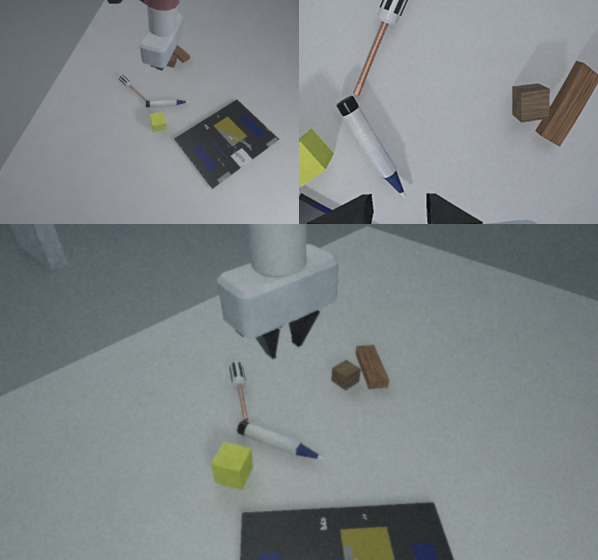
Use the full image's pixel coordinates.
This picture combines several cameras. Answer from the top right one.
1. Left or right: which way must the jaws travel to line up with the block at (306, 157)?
left
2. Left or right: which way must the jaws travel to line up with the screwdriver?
left
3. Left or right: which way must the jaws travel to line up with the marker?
left
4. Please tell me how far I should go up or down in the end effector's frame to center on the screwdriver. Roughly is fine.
up 0.10 metres
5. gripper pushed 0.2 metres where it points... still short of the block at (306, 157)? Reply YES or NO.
NO
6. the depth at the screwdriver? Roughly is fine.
0.23 metres
